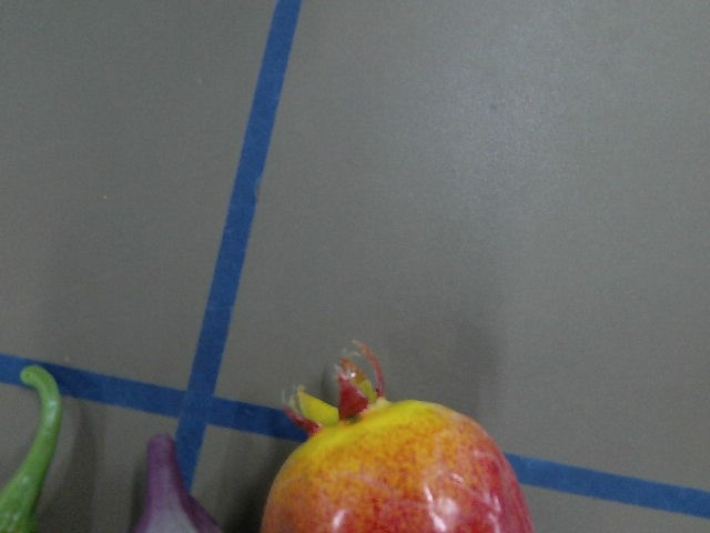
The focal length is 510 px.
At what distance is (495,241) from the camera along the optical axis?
0.656 ft

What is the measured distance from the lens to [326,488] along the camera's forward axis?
5.20 inches

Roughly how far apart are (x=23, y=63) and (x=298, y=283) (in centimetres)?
13.5

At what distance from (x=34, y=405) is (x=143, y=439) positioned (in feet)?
0.13

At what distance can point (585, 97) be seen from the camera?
0.21 meters

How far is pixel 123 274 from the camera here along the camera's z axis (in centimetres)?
18.7

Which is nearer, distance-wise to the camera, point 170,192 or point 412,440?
point 412,440

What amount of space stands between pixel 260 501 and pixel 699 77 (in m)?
0.24

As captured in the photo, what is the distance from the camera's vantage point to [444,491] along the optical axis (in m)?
0.13

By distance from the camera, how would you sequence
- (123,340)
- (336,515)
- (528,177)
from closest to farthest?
(336,515) → (123,340) → (528,177)

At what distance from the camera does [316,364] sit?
0.19m

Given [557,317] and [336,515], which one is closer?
[336,515]

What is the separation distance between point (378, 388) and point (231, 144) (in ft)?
0.35

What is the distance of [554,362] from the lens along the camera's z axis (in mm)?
195

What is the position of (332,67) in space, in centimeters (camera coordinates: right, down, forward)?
(-0.9, -7.9, 20.5)

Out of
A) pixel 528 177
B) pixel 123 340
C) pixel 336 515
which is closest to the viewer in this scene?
pixel 336 515

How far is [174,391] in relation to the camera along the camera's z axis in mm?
183

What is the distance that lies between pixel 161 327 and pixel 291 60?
0.376ft

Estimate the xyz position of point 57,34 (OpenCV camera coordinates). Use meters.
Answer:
(-0.116, -0.089, 0.198)

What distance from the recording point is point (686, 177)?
21.0 centimetres

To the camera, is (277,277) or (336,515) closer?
(336,515)

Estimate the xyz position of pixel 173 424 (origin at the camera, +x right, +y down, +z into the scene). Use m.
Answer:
(-0.064, 0.057, 0.181)

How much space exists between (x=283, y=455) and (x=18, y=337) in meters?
0.10
